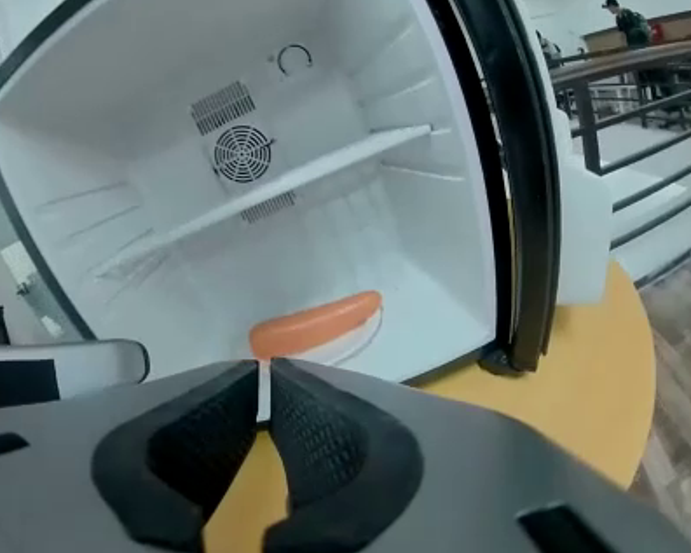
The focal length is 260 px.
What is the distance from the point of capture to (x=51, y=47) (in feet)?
0.216

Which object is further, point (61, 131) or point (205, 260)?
point (205, 260)

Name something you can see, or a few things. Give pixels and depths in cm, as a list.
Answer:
- white shelf [314, 170]: 20.3 cm
- plate [314, 320]: 32.0 cm

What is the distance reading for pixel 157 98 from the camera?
0.242 metres

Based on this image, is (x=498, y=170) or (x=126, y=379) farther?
(x=498, y=170)

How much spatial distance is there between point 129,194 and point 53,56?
229mm

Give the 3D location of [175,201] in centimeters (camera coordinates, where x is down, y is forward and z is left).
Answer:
(-10.6, 32.0, 24.7)

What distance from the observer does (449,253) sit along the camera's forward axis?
0.292m

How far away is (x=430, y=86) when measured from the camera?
0.171 metres

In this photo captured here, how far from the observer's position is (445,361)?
28.1cm

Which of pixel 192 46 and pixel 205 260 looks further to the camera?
pixel 205 260

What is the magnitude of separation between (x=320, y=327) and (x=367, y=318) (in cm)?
5.9

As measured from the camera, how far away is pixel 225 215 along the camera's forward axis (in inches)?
7.80

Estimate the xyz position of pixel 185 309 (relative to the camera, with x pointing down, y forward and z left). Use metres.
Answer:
(0.058, 0.352, 0.236)

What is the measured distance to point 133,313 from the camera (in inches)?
9.47

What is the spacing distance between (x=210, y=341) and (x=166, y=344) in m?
0.107

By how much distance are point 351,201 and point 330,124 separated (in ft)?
0.385

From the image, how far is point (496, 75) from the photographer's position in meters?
0.137
